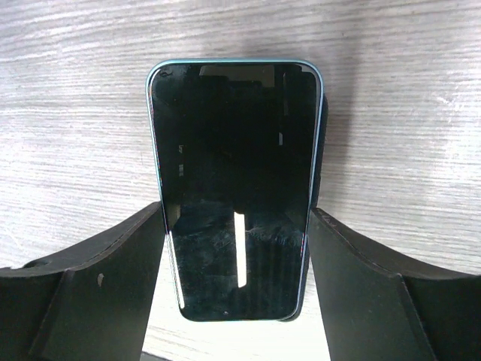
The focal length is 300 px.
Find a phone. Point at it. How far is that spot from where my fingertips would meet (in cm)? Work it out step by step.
Where the fingertips would meet: pixel (236, 215), depth ≈ 14.9 cm
Phone: pixel (236, 124), depth ≈ 12.2 cm
Forward = object depth − fingertip depth = 12.2 − 14.9 = -2.7 cm
Right of the fingertips ≈ 0.1 cm
Down from the fingertips ≈ -4.1 cm
Straight-line distance = √(forward² + right² + down²) = √((-2.7)² + 0.1² + (-4.1)²) = 4.9 cm
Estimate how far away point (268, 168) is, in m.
0.130
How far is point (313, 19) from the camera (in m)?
0.139
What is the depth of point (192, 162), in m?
0.130
